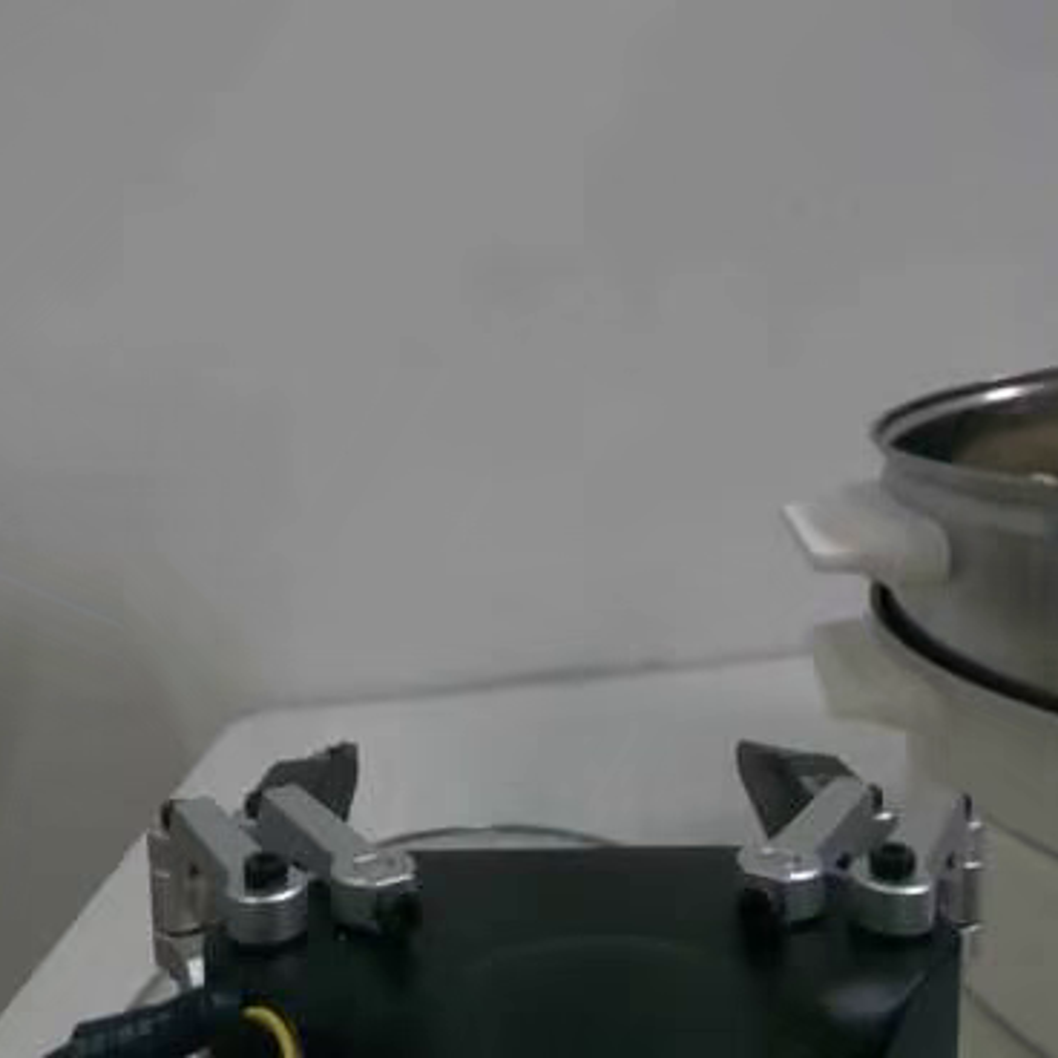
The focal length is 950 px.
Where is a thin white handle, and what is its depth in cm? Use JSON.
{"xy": [858, 533], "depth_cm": 33.9}
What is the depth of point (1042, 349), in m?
0.654
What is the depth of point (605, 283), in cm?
66.3
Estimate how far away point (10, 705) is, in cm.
78.3
